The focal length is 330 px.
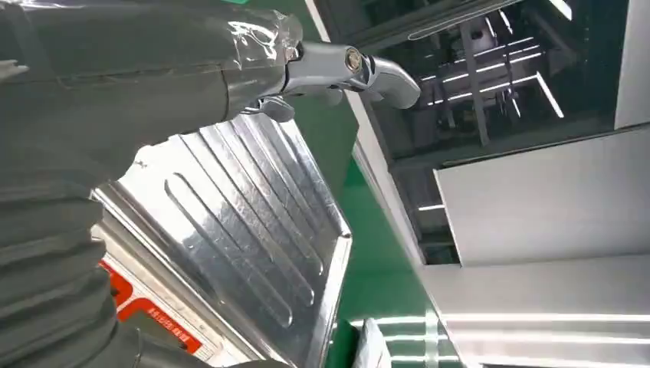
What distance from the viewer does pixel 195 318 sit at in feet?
0.755

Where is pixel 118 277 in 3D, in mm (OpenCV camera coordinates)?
(-127, 55, 195)

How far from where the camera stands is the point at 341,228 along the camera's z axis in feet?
1.505

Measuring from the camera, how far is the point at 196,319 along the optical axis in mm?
230

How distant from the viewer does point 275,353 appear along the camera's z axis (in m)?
0.294

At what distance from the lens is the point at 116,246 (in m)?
0.191

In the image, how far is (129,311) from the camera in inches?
7.97

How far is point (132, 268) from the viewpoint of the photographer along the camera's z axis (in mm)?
199

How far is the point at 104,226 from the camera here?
7.30 inches

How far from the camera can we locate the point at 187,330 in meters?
0.227
